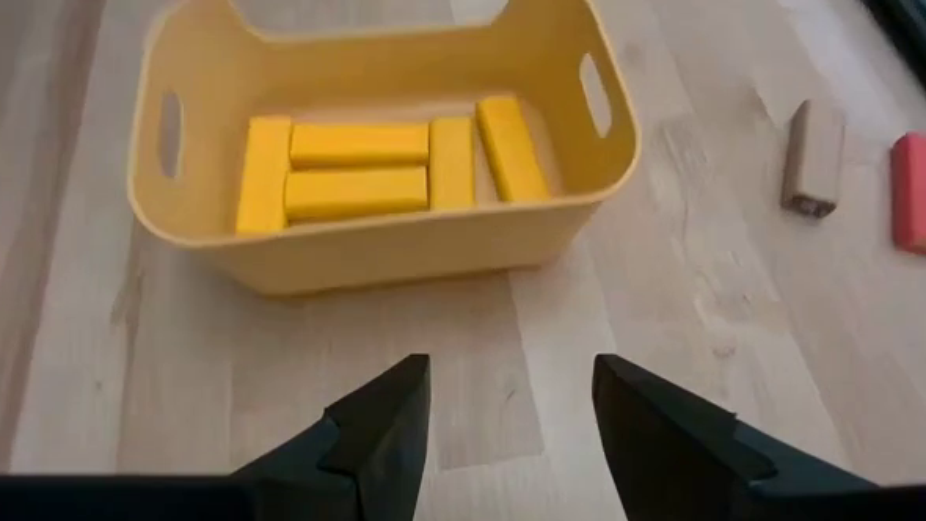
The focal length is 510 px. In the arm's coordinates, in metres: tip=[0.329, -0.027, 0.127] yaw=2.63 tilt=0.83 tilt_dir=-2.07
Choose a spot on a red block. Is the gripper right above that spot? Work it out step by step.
Red block: pixel (920, 193)
Spot straight below the gripper: (495, 459)
Error right in the picture ≈ 0.238 m
Error up in the picture ≈ 0.139 m
Picture right, in the arm's axes = (cos(yaw), sin(yaw)) = (cos(2.63), sin(2.63)) = (-0.872, 0.490)
Picture up, in the arm's axes = (-sin(yaw), cos(yaw)) = (-0.490, -0.872)
Move = error right × picture right + error up × picture up = 0.238 × (-0.872, 0.490) + 0.139 × (-0.490, -0.872) = (-0.276, -0.005) m
Target = tip + move = (0.329, -0.027) + (-0.276, -0.005) = (0.053, -0.032) m
Distance to move = √((-0.276)² + (-0.005)²) = 0.276 m
Lined up (within 0.02 m)? 0.276 ≥ 0.02, so no
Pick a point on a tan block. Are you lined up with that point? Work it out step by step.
Tan block: pixel (815, 157)
Spot straight below the gripper: (495, 459)
Error right in the picture ≈ 0.185 m
Error up in the picture ≈ 0.162 m
Picture right, in the arm's axes = (cos(yaw), sin(yaw)) = (cos(2.63), sin(2.63)) = (-0.872, 0.490)
Picture up, in the arm's axes = (-sin(yaw), cos(yaw)) = (-0.490, -0.872)
Move = error right × picture right + error up × picture up = 0.185 × (-0.872, 0.490) + 0.162 × (-0.490, -0.872) = (-0.241, -0.051) m
Target = tip + move = (0.329, -0.027) + (-0.241, -0.051) = (0.088, -0.078) m
Distance to move = √((-0.241)² + (-0.051)²) = 0.246 m
Lined up (within 0.02 m)? 0.246 ≥ 0.02, so no
